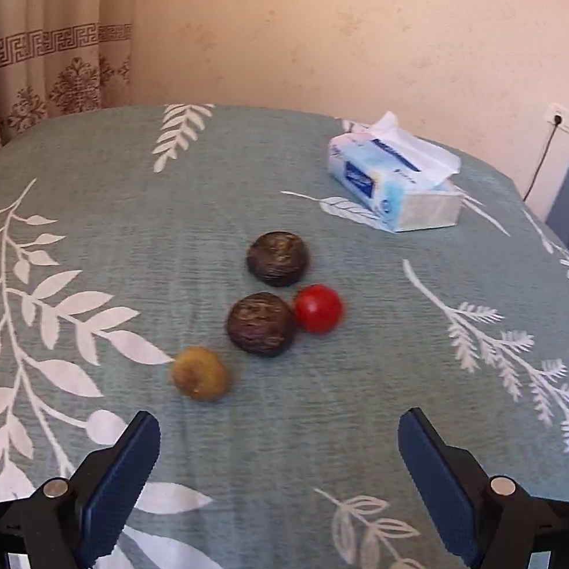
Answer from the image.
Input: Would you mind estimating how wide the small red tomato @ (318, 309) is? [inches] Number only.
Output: 1.2
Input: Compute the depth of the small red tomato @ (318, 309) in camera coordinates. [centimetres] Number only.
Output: 20.5
